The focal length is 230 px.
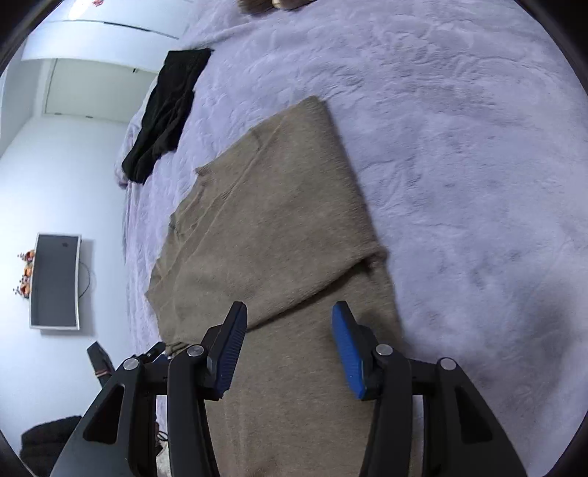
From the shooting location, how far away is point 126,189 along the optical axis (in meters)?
0.934

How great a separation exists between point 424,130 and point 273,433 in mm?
297

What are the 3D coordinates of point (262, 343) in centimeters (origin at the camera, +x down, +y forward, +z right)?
(8.9, 20.1, -2.5)

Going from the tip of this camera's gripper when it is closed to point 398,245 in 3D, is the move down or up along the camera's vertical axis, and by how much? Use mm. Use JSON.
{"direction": "up", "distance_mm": 39}

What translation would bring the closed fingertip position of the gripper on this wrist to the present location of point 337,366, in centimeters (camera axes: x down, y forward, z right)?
(4.9, 1.8, 3.4)

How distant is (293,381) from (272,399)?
3.8 centimetres

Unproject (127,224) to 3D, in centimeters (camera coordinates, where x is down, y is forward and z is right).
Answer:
(-11.8, 85.0, -74.9)

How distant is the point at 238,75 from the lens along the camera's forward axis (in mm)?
285

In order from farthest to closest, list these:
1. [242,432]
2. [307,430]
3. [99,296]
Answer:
[99,296] > [242,432] > [307,430]

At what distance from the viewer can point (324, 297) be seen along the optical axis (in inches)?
6.34

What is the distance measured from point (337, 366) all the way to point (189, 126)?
501mm

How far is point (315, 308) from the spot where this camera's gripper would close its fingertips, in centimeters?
4.2

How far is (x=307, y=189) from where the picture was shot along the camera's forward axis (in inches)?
6.92

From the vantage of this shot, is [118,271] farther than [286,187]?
Yes

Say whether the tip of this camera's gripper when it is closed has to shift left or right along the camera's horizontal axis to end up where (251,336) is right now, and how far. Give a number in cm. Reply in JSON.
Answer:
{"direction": "left", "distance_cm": 3.8}

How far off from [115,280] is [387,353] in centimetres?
185.9

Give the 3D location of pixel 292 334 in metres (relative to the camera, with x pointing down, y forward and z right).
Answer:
(0.071, 0.179, 0.003)

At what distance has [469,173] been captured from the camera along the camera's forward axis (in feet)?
0.313

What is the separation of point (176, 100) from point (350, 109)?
1.903 feet

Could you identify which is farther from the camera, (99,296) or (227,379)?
(99,296)

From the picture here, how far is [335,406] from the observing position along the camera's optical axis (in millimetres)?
141

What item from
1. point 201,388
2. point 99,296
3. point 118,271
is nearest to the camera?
point 201,388

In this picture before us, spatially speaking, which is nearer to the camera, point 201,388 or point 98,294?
point 201,388

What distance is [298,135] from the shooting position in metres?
0.185

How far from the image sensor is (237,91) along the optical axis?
0.277 m

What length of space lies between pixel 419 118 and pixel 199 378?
191 mm

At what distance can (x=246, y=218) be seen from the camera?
0.226 meters
